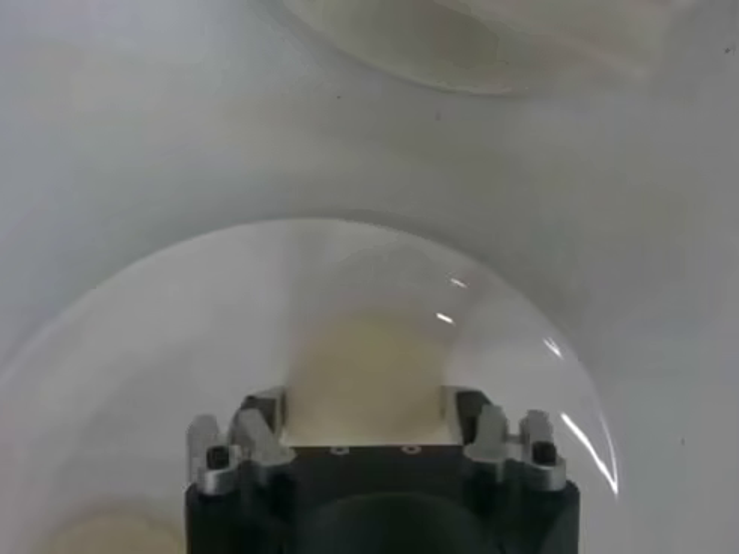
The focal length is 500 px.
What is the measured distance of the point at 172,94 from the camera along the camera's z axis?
0.711 ft

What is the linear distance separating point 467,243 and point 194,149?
0.437 feet

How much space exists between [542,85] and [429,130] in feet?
0.20

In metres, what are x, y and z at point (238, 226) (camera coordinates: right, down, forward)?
(-0.058, -0.022, 0.218)

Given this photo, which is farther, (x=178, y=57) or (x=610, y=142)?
(x=610, y=142)

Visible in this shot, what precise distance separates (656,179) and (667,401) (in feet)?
0.36

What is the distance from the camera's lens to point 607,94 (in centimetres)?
25.4

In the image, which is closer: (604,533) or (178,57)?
(178,57)

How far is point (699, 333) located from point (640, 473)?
0.08 meters

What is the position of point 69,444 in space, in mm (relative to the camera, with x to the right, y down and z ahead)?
(-127, 71, 203)

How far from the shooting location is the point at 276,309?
220mm

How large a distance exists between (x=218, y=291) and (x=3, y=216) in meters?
0.10

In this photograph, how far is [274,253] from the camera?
21.8 cm

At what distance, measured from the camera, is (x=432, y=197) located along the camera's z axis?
24.0 cm

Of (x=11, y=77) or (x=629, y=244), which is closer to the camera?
(x=11, y=77)

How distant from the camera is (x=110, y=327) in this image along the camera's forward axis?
0.20 m

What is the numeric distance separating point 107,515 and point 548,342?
0.21 m

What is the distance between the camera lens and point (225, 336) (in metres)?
0.22

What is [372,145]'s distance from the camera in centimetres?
23.3

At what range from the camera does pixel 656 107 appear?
25.8 centimetres

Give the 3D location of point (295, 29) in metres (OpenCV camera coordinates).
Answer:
(-0.034, -0.112, 0.225)
